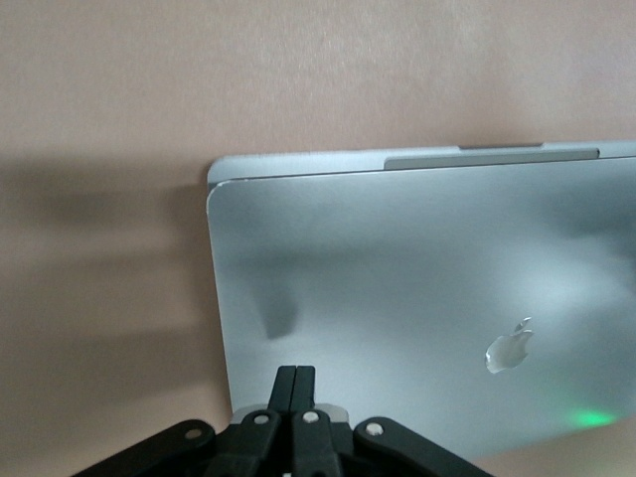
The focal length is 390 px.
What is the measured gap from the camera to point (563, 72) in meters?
0.20

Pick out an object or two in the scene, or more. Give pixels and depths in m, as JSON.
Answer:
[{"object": "lid", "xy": [417, 268], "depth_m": 0.209}]

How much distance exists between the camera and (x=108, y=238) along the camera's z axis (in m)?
0.17

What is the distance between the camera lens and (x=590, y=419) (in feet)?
0.99

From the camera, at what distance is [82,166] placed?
0.15m

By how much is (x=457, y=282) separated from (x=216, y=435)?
6.13 inches

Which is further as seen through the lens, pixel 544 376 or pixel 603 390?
pixel 603 390

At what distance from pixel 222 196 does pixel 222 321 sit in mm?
62

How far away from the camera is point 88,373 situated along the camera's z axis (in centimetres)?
18.0

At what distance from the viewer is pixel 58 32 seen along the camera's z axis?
0.14 metres

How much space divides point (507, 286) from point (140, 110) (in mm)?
215

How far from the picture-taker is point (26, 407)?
177mm

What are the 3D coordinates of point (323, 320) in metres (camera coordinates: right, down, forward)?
(0.001, 0.041, 0.203)

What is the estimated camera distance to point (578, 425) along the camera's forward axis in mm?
298

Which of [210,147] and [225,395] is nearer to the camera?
[210,147]

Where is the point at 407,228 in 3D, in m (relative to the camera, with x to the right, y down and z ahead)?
(0.045, -0.008, 0.200)

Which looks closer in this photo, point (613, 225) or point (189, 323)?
point (189, 323)

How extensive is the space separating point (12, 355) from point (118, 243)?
0.07m
